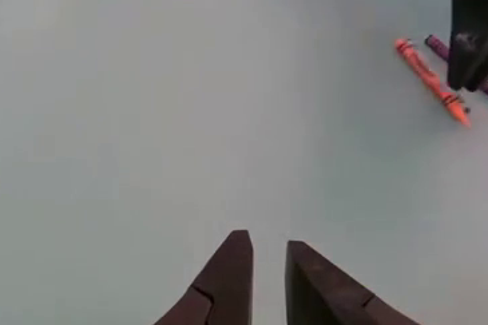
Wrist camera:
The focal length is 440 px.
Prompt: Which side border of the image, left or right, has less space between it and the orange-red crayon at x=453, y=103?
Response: Right.

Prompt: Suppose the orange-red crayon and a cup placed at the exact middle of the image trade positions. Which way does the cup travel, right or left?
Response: Right.

